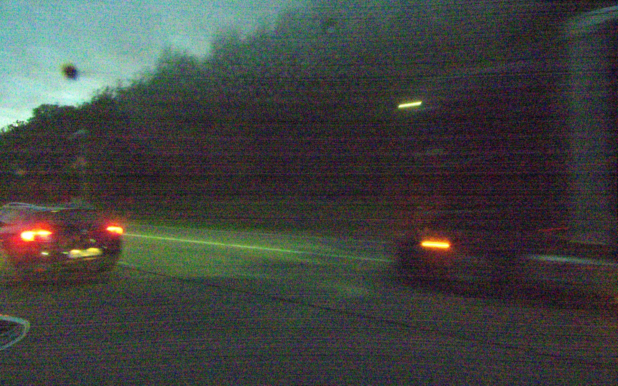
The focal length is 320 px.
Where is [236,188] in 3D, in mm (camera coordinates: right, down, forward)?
(-7435, -982, 32273)

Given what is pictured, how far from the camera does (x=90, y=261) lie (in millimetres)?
4782

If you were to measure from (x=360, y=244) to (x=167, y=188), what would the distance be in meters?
29.3

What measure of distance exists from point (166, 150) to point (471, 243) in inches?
1641

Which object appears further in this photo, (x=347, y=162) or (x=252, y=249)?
(x=347, y=162)

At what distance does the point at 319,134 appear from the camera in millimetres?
25633

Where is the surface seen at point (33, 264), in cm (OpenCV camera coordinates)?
(-430, 99, 493)

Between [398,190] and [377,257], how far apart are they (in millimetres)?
13250

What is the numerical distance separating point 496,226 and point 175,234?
525 inches

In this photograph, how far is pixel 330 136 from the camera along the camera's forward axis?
1091 inches

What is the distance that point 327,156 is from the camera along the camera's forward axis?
80.2 feet

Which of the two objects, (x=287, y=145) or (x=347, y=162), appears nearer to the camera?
(x=347, y=162)

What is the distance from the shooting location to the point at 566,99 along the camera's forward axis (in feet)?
14.4

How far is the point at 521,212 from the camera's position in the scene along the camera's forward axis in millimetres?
4657

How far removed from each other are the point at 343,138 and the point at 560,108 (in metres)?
18.8

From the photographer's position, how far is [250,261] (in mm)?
8151

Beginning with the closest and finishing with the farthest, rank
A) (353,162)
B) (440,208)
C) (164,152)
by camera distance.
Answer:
(440,208)
(353,162)
(164,152)

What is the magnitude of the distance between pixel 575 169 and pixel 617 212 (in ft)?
4.00

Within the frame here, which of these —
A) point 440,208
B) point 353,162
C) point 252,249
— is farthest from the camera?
point 353,162

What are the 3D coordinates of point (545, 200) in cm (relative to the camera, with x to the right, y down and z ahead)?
(341, 2, 456)

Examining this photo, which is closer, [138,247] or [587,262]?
[587,262]

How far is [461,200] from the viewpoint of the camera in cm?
517

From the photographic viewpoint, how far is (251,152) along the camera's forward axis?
30.1 metres
